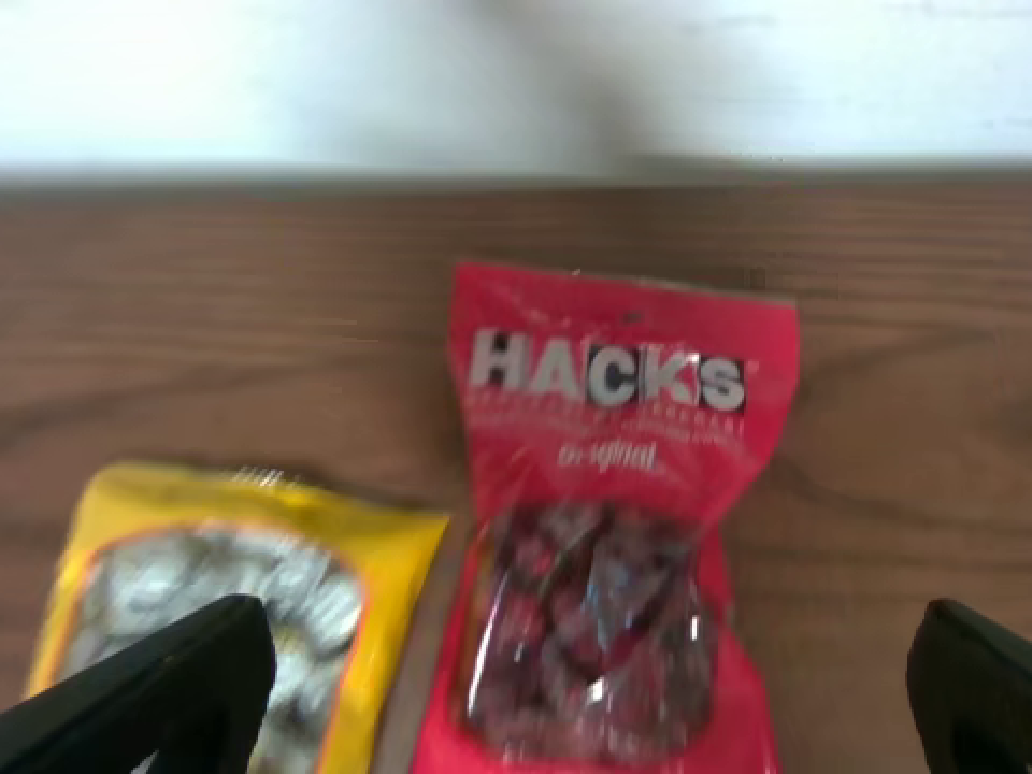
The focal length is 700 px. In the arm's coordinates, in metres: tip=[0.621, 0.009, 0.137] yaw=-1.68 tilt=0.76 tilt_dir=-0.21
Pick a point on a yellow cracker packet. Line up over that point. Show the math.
Yellow cracker packet: pixel (190, 536)
Where the gripper would land: (546, 617)
Error right in the picture ≈ -0.103 m
Error up in the picture ≈ 0.021 m
Picture right, in the arm's axes = (cos(yaw), sin(yaw)) = (cos(-1.68), sin(-1.68)) = (-0.109, -0.994)
Picture up, in the arm's axes = (-sin(yaw), cos(yaw)) = (0.994, -0.109)
Move = error right * picture right + error up * picture up = -0.103 * (-0.109, -0.994) + 0.021 * (0.994, -0.109) = (0.032, 0.100) m
New position = tip + move = (0.621, 0.009) + (0.032, 0.100) = (0.653, 0.109) m
Length of the move = sqrt(0.032^2 + 0.100^2) = 0.105 m
Lined up already (within 0.02 m)? 0.105 >= 0.02, so no
